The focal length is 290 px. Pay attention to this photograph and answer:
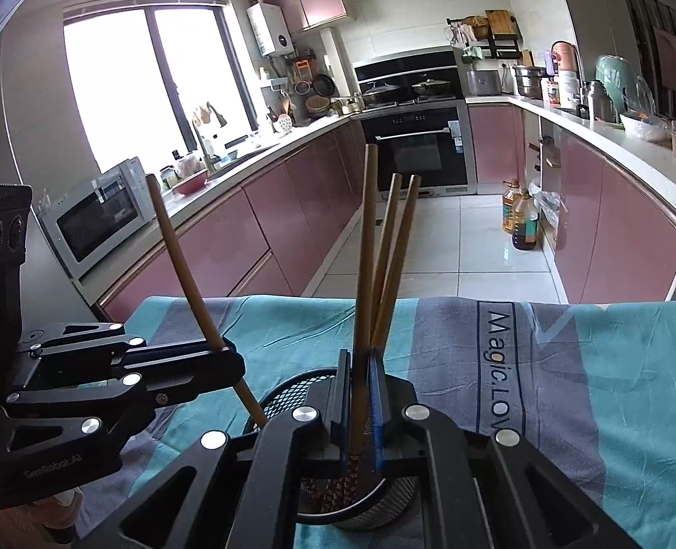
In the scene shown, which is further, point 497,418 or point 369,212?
point 497,418

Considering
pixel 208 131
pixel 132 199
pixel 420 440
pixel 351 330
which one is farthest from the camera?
pixel 208 131

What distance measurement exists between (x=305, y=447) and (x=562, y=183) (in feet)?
4.141

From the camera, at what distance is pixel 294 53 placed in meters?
2.003

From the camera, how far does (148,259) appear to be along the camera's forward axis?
701mm

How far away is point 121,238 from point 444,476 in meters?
1.031

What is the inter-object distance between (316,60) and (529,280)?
2439 millimetres

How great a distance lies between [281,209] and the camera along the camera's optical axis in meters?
1.297

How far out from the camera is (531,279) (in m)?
1.169

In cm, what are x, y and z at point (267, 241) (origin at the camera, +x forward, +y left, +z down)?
(120.5, 29.8, -13.9)

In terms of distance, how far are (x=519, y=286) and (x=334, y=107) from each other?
6.619ft

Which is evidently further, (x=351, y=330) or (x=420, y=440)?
(x=351, y=330)

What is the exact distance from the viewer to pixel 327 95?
224.8 centimetres

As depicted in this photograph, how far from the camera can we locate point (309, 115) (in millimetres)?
2290

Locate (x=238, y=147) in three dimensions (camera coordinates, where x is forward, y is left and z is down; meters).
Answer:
(1.688, 0.648, -0.821)

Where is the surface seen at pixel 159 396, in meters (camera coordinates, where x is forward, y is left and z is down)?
(0.081, 0.063, 0.041)

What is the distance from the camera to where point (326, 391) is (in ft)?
0.290

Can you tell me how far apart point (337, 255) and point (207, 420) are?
1.610 m

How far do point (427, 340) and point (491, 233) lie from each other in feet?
5.177

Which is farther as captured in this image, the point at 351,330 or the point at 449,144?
the point at 449,144

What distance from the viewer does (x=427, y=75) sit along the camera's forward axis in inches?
70.71

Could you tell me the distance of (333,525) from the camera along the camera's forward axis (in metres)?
0.143

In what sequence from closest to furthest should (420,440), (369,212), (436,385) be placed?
(420,440)
(369,212)
(436,385)
